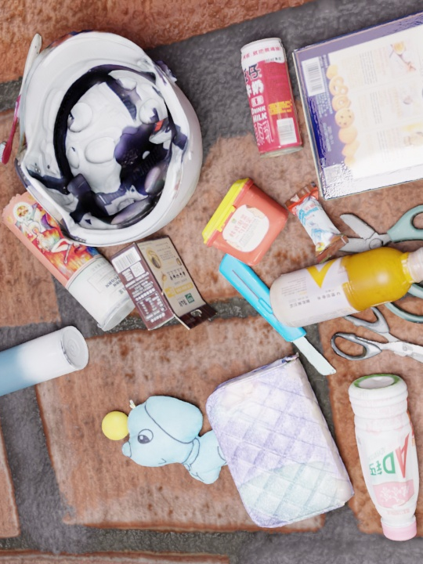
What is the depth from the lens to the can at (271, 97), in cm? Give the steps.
Opposite edges: (259, 39), (282, 154)
Physical size across the view: about 14.0 cm
Apparent size = sqrt((282 - 259)^2 + (154 - 39)^2) = 117 px
Focal length: about 720 px
Depth = focal length * physical size / apparent size = 720 * 14.0 / 117 = 86.2 cm
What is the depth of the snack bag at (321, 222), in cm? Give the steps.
Opposite edges: (298, 191), (335, 253)
Physical size across the view: about 8.6 cm
Apparent size = sqrt((335 - 298)^2 + (253 - 191)^2) = 72 px
Depth = focal length * physical size / apparent size = 720 * 8.6 / 72 = 86.0 cm
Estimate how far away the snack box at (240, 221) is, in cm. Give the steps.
Opposite edges: (250, 179), (207, 246)
Physical size across the view: about 9.8 cm
Apparent size = sqrt((250 - 207)^2 + (246 - 179)^2) = 80 px
Depth = focal length * physical size / apparent size = 720 * 9.8 / 80 = 88.2 cm
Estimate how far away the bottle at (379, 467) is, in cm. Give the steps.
Opposite edges: (375, 373), (401, 541)
Physical size across the view: about 20.6 cm
Apparent size = sqrt((401 - 375)^2 + (541 - 373)^2) = 170 px
Depth = focal length * physical size / apparent size = 720 * 20.6 / 170 = 87.2 cm
